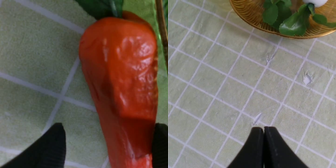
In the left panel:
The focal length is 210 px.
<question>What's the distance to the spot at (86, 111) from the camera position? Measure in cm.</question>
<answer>13.2 cm</answer>
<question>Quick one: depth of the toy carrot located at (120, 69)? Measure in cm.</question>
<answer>9.1 cm</answer>
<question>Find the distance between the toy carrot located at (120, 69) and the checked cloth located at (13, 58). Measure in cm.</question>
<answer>6.0 cm</answer>
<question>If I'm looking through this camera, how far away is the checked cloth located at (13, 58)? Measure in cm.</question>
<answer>11.7 cm</answer>
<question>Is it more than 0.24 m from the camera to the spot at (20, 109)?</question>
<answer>No</answer>
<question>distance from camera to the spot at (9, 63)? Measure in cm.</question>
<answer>11.7 cm</answer>
